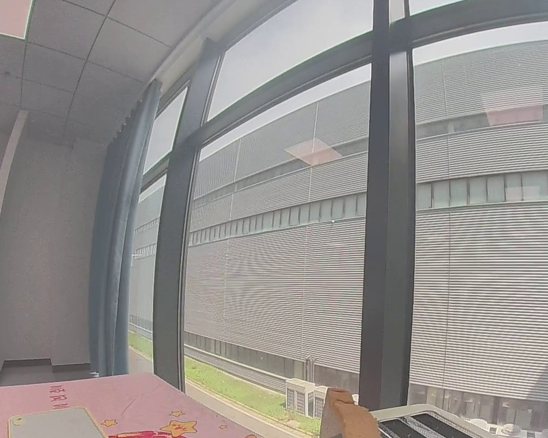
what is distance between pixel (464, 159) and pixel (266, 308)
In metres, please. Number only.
0.85
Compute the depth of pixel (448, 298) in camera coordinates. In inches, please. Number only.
22
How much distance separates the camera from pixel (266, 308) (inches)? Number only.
42
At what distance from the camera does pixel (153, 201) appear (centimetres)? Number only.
225
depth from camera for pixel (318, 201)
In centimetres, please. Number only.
98
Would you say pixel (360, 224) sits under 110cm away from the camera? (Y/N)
Y.
